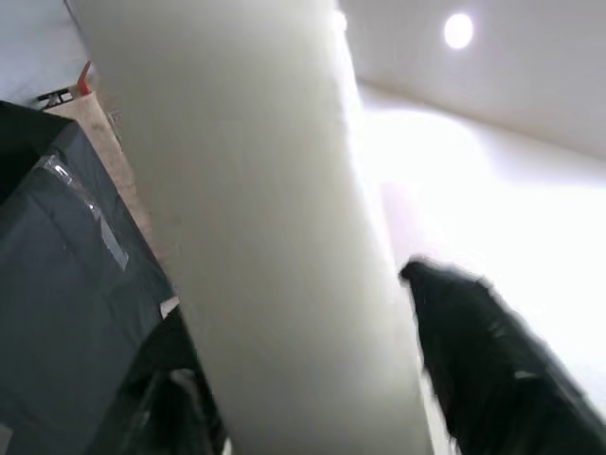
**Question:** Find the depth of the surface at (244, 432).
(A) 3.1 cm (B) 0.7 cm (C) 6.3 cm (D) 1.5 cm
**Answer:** (C) 6.3 cm

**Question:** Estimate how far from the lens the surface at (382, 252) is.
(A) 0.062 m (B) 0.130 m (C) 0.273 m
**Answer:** (A) 0.062 m

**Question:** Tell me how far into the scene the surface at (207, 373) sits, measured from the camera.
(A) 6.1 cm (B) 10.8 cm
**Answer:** (A) 6.1 cm

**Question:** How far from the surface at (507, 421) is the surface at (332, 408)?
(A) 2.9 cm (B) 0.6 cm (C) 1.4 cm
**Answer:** (A) 2.9 cm

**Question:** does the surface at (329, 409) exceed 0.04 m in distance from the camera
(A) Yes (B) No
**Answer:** (A) Yes

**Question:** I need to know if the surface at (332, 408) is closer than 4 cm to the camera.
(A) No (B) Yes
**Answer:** (A) No

